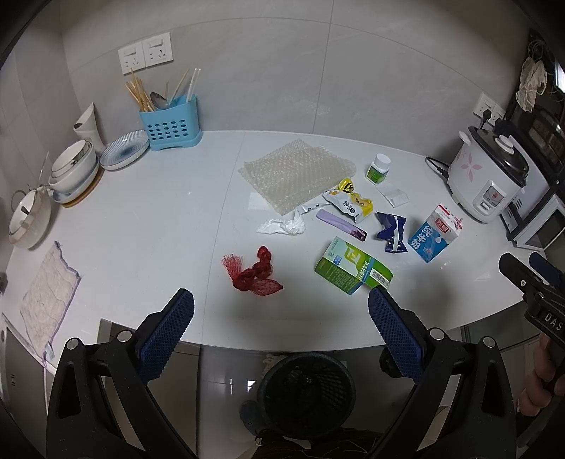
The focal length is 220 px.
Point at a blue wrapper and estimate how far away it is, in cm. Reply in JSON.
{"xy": [393, 224], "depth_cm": 38.5}
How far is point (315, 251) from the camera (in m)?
0.37
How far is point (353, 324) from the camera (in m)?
0.30
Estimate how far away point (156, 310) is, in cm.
29.1
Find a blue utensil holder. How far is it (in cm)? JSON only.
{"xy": [175, 126], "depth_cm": 47.3}
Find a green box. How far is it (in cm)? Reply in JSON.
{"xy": [350, 268], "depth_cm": 30.3}
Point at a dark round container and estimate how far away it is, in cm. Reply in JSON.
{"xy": [307, 394], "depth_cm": 64.6}
